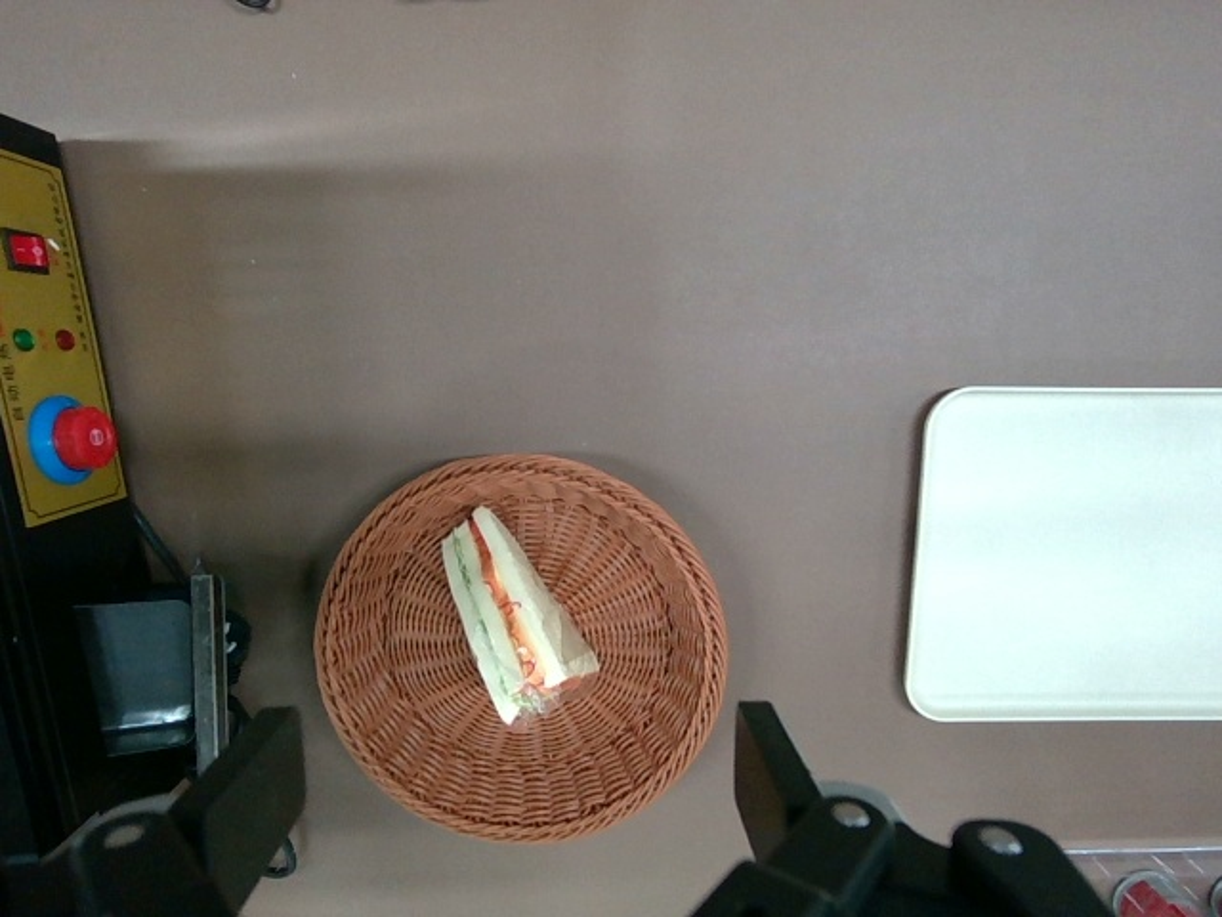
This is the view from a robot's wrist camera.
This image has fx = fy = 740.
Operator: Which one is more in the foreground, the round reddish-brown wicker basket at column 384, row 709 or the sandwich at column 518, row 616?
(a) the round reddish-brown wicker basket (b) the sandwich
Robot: b
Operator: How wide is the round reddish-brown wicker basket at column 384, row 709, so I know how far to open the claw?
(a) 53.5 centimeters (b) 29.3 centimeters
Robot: b
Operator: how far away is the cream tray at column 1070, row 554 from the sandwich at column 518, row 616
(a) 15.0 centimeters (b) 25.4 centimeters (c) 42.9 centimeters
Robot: c
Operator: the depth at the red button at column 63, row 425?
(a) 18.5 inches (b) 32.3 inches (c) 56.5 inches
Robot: a
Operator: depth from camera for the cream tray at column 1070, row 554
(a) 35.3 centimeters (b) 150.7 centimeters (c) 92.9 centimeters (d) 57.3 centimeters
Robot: d
